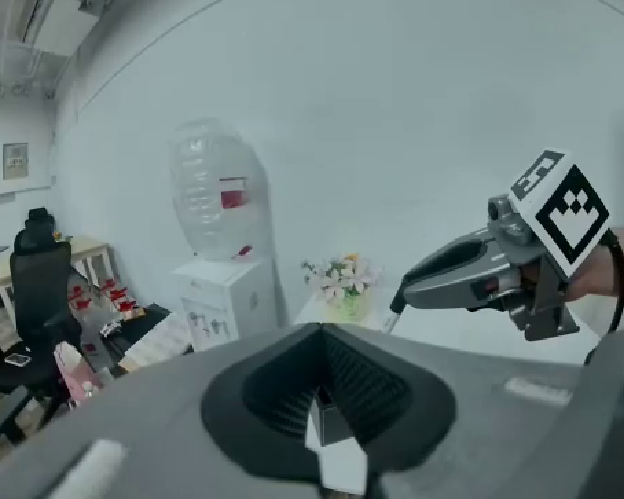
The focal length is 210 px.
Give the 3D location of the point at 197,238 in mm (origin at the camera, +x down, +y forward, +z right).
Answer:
(-30, 669, -397)

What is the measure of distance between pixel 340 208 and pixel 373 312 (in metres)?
0.374

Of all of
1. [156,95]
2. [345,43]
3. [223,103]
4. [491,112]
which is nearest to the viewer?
[491,112]

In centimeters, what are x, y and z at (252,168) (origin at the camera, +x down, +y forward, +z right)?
(-31.1, 74.8, -23.5)

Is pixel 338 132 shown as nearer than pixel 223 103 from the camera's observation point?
Yes

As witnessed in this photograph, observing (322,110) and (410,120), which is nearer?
(410,120)

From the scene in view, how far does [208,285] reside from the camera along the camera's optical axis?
654mm

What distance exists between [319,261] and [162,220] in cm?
95.0

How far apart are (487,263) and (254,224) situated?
2.519 feet

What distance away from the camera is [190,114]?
2.605 feet

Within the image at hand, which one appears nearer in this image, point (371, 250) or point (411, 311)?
point (411, 311)

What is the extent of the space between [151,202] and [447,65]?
5.188ft

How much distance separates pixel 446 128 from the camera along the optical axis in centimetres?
52.9

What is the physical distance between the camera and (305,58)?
0.573 m

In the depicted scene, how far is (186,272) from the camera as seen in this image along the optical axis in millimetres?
691

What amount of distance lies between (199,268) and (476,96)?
1.135m

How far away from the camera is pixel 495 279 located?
13.3 centimetres

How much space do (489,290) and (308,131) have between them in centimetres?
72.4

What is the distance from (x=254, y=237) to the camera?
82.0cm

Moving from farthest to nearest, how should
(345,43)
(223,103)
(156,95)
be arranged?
1. (156,95)
2. (223,103)
3. (345,43)

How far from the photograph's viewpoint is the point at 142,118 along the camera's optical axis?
0.902 metres

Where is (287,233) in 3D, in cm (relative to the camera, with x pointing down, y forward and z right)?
(-6.6, 83.4, -9.8)

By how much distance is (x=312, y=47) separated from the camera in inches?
21.67
